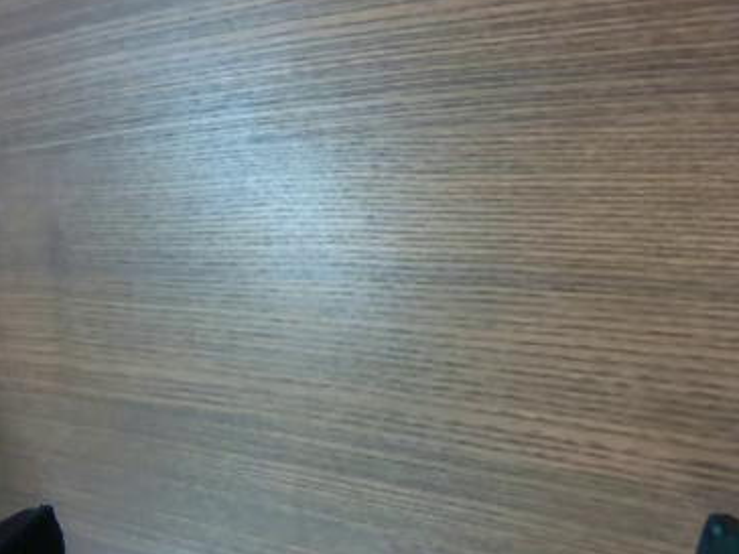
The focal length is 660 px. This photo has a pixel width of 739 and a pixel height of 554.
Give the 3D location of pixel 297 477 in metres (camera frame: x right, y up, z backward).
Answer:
(-0.026, -0.072, -0.234)

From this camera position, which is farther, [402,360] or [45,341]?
[45,341]

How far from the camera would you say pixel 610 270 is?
0.187m

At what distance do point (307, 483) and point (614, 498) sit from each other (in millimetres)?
104

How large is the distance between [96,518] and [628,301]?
23.4cm

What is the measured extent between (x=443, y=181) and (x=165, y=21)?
0.421ft

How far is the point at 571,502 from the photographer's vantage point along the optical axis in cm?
19.3

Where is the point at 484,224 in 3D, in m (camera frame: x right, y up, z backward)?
(0.035, 0.016, -0.202)

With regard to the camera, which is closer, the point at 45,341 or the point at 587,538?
the point at 587,538

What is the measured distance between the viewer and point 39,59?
282mm

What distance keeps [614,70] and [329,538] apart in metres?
0.177

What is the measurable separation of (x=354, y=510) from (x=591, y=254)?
0.117m

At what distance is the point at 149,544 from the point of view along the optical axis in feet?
0.877

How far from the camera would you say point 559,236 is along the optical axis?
19.2 cm

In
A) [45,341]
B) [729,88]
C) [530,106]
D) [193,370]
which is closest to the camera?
[729,88]

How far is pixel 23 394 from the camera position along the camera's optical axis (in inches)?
11.65

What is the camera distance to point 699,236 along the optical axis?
6.94 inches

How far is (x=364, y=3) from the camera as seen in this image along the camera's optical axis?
8.51 inches

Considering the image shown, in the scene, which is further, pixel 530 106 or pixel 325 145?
pixel 325 145

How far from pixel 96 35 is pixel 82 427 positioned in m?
0.162

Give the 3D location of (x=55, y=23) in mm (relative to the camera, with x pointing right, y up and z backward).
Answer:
(-130, 105, -277)

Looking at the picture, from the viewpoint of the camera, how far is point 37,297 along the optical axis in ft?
0.946

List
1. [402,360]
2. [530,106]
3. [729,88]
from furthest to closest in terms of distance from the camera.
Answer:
1. [402,360]
2. [530,106]
3. [729,88]
